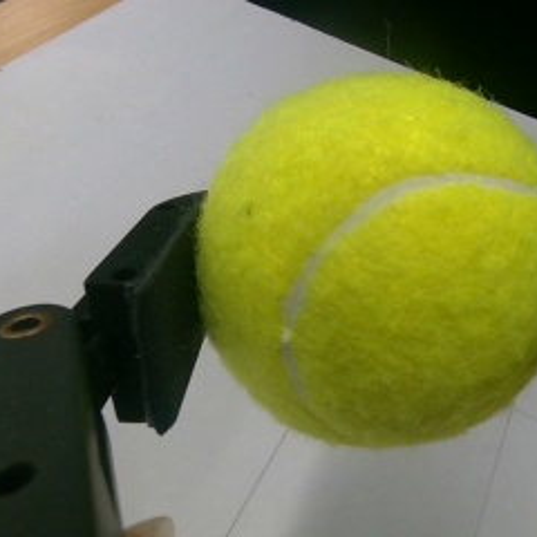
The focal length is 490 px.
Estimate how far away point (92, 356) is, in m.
0.07
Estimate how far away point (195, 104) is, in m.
0.35
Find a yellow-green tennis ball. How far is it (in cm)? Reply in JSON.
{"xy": [385, 231], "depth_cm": 5.5}
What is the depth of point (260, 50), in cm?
40.0
